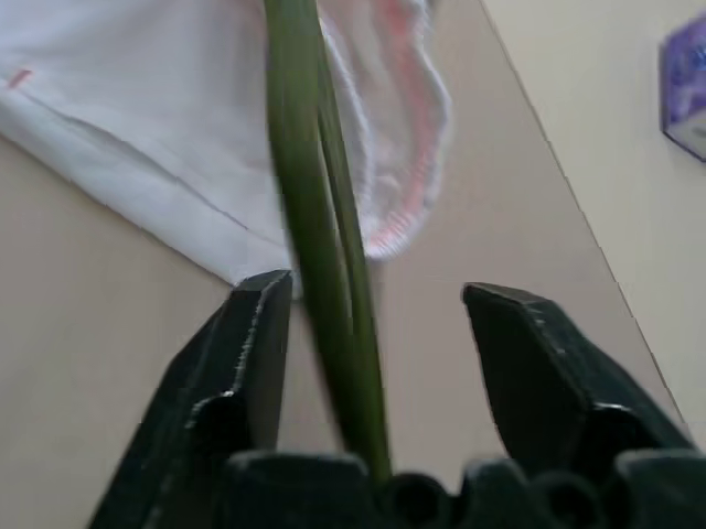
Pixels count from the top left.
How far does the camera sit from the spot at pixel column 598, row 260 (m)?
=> about 0.323 meters
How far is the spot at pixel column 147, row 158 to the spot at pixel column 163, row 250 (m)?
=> about 0.040 meters
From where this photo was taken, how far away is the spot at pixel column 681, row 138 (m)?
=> about 0.423 meters
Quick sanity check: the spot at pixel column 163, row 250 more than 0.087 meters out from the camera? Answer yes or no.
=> yes
